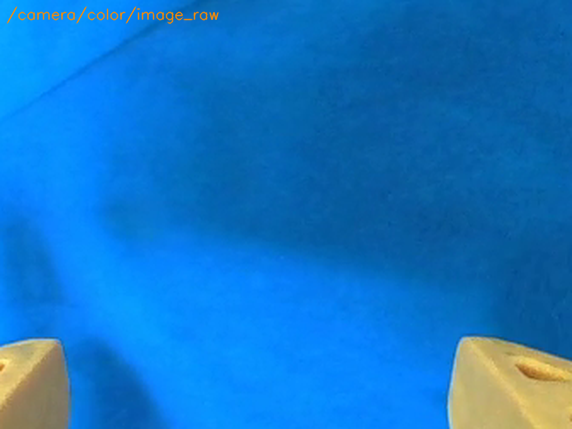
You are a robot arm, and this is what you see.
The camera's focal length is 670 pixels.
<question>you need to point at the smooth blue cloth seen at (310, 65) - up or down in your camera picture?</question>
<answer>Up, in its own frame.</answer>
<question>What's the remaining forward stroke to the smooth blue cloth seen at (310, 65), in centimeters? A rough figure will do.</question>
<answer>Something like 5 centimeters.</answer>
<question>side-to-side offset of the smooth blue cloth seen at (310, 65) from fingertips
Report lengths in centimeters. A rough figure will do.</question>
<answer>1 centimeter to the right or so.</answer>
